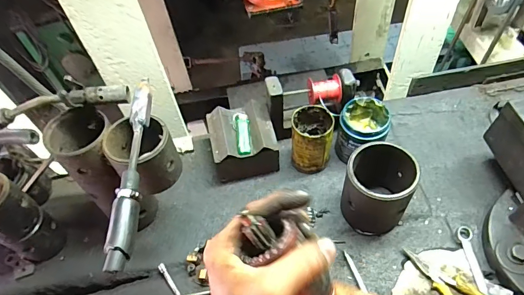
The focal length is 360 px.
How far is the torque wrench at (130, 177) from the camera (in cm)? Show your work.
Edges: (149, 85), (113, 273)
Actual size parallel to the image plane ≈ 23.9 cm
Size in the image = √((149 − 113)² + (273 − 85)²) = 191 px
Depth = focal length × actual size ÷ size in the image = 360 × 23.9 ÷ 191 = 45.0 cm
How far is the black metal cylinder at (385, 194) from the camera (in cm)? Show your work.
Edges: (380, 142), (380, 236)
Actual size parallel to the image plane ≈ 16.0 cm
Size in the image = 236 − 142 = 94 px
Depth = focal length × actual size ÷ size in the image = 360 × 16.0 ÷ 94 = 61.3 cm
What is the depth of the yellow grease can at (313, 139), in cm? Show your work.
Edges: (313, 105), (313, 174)
Actual size parallel to the image plane ≈ 12.9 cm
Size in the image = 174 − 105 = 69 px
Depth = focal length × actual size ÷ size in the image = 360 × 12.9 ÷ 69 = 67.3 cm
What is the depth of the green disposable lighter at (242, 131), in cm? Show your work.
Edges: (240, 112), (244, 156)
Actual size parallel to the image plane ≈ 8.1 cm
Size in the image = √((244 − 240)² + (156 − 112)²) = 44 px
Depth = focal length × actual size ÷ size in the image = 360 × 8.1 ÷ 44 = 66.3 cm
